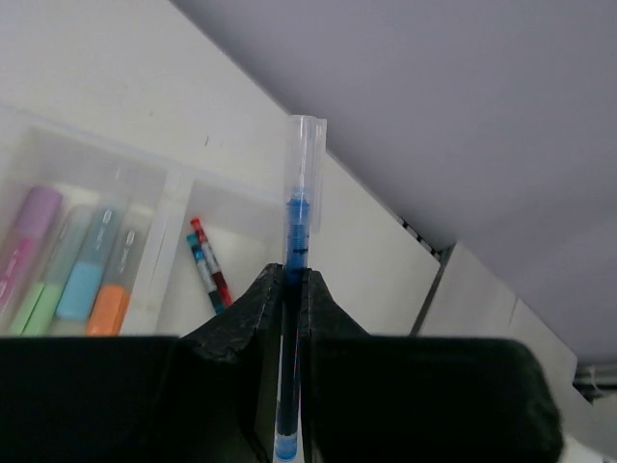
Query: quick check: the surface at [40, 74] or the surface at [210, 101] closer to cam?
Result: The surface at [40, 74].
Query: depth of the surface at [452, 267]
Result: Approximately 53.6 cm.
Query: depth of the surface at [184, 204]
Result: Approximately 30.3 cm.
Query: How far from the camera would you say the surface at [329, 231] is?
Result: Approximately 46.3 cm.
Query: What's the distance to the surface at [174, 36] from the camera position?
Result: Approximately 46.8 cm.
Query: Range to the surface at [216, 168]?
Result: Approximately 42.2 cm.
